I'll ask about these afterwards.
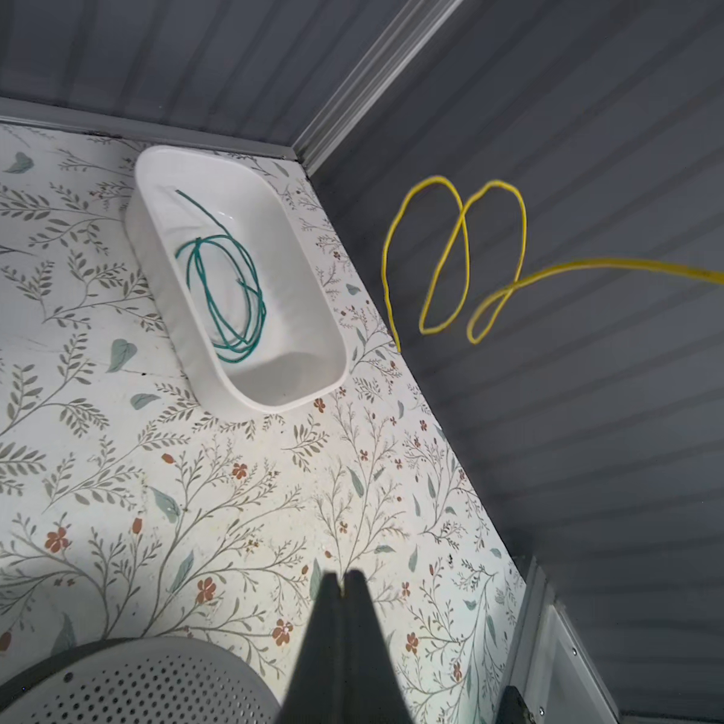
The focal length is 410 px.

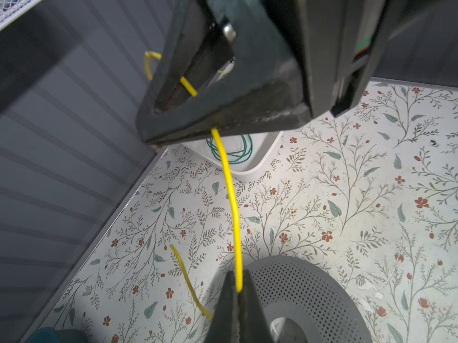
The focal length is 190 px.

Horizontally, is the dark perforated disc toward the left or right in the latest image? right
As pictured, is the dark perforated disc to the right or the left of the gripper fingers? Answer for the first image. left
